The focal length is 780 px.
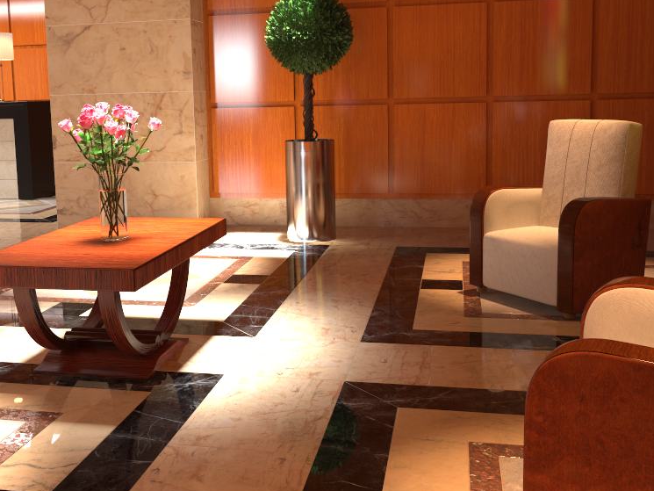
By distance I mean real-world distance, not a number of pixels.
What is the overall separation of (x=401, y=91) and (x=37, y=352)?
12.9 ft

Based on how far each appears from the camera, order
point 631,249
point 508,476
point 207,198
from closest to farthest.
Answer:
point 508,476
point 631,249
point 207,198

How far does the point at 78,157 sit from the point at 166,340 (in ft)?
12.2

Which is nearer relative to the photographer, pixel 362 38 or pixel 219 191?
pixel 362 38

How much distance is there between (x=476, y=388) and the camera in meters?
3.08

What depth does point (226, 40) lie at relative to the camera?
21.7ft

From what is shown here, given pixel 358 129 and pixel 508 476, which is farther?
pixel 358 129

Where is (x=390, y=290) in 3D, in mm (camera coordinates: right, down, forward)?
(365, 257, 4583)

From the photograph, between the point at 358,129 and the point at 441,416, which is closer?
the point at 441,416

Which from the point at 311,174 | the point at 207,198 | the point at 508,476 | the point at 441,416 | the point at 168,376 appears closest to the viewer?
the point at 508,476

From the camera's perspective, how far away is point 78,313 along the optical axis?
13.7 feet

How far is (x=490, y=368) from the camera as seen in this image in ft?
10.8

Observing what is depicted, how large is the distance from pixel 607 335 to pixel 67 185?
5.52m

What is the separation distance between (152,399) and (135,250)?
58 cm

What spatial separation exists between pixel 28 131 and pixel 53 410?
662cm

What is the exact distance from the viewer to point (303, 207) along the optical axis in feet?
19.7

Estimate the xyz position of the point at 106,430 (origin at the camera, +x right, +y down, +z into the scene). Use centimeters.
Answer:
(-77, 64, 271)

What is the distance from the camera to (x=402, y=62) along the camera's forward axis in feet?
21.0

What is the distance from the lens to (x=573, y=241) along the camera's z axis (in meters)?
3.85

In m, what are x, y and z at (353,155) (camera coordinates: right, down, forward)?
(0.22, -0.77, 6.63)

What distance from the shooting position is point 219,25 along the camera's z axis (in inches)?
260

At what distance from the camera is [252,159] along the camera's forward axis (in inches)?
267

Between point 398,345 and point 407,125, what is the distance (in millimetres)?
3277
